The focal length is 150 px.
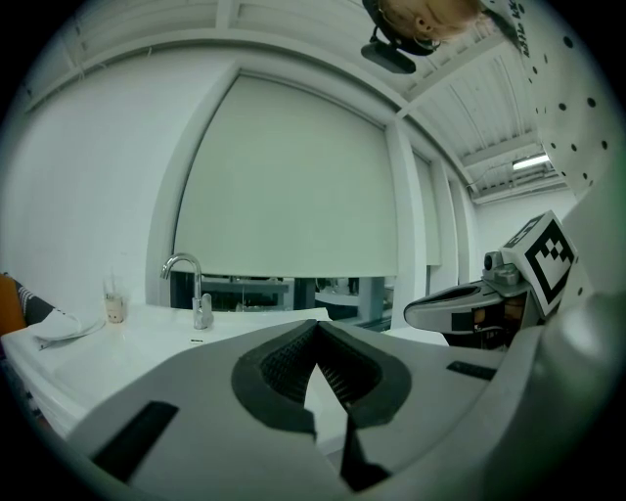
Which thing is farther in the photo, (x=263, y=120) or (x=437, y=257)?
(x=437, y=257)

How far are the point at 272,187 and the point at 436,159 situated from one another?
241.5 cm

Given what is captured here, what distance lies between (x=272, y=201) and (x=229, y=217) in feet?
0.803

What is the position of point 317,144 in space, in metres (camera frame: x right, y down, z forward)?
(0.017, -0.743, 0.924)

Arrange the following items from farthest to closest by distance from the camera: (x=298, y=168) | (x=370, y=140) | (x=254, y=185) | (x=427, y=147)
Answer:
(x=427, y=147), (x=370, y=140), (x=298, y=168), (x=254, y=185)

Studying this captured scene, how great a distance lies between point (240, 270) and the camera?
2.243ft

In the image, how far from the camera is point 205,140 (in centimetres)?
62.6

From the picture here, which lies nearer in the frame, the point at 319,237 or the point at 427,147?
the point at 319,237

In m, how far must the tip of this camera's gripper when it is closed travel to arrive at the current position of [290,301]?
1.119

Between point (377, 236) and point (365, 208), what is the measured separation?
22.7 cm

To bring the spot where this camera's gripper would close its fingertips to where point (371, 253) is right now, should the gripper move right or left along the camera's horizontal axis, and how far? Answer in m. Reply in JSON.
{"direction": "right", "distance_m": 0.403}

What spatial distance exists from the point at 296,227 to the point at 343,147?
0.786m

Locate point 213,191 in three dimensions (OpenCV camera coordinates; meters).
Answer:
(-0.525, -0.296, 0.649)

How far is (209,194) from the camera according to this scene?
64.1 centimetres

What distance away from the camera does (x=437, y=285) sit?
5.271 ft

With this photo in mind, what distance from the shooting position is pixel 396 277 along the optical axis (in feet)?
3.820

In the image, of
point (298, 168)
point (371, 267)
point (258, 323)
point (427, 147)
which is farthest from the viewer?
point (427, 147)

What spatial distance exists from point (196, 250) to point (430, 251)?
6.965ft

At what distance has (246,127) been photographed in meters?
0.728

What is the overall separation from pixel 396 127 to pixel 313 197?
1.346m

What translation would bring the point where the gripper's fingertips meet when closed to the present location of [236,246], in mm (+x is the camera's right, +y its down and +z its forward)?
(-401, -64, 574)

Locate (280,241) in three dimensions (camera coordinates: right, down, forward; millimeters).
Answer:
(-186, -38, 777)

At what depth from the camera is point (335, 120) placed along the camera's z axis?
1022 mm

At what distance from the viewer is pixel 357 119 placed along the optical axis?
1146 mm

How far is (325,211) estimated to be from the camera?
903 millimetres

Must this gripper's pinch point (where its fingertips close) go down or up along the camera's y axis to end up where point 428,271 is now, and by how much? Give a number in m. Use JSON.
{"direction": "down", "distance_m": 0.271}

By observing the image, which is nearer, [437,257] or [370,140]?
[370,140]
